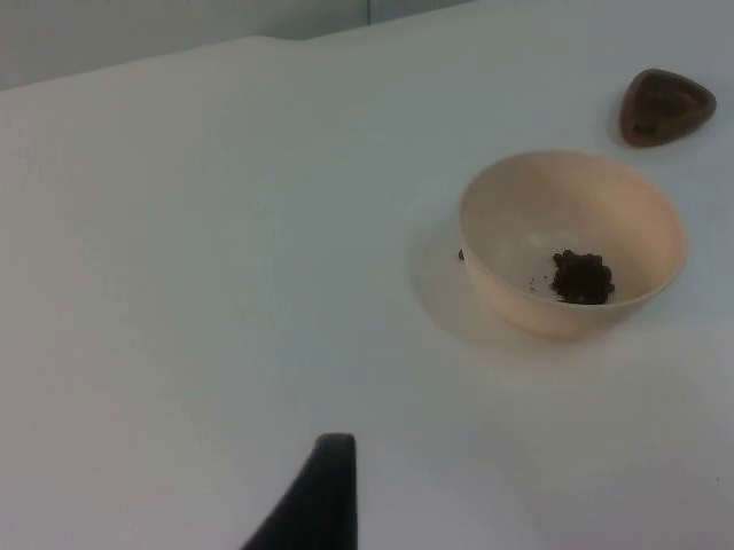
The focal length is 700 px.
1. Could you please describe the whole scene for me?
A pale peach bowl sits on a white surface with a small clump of dark brown material inside it. A brown, rounded-triangular object lies near the upper right corner, and a dark, blurry shape pokes in from the bottom edge. The rest of the surface is mostly bare.
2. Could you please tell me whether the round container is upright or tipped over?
It is upright.
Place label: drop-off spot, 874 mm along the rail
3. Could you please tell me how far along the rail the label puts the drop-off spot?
The label puts the drop-off spot at 874 mm along the rail.
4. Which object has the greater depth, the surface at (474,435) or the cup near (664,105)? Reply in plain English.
Comparing the cup near (664,105) and the surface at (474,435), the more distant object is the cup near (664,105).
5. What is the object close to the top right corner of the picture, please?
A brown, rounded-triangular object
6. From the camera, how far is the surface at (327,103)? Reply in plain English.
Along the camera's viewing axis, the surface at (327,103) is 66.2cm out.
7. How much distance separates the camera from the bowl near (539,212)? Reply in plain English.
Measured from the camera, the bowl near (539,212) is 52.8cm away.
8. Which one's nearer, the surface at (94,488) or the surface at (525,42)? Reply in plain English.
Looking at the surface at (94,488) and the surface at (525,42), what sits nearer the lens is the surface at (94,488).
